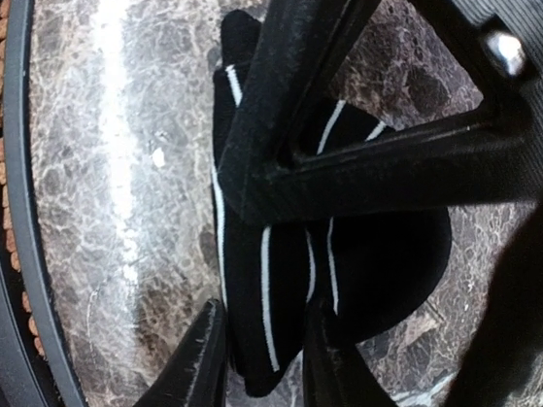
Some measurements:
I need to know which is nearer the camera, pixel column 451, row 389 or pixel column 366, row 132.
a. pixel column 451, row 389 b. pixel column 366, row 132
b
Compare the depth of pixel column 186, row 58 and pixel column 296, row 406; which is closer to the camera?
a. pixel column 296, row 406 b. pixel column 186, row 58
b
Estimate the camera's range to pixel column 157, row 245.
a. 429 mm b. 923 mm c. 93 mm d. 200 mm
c
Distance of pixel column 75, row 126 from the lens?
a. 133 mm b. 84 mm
b
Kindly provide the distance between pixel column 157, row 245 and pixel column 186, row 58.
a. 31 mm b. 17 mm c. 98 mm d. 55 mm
d
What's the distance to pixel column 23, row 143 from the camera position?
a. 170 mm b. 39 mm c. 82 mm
c
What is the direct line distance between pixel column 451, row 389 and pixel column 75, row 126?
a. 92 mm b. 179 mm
b
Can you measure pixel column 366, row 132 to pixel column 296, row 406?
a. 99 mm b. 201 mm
a
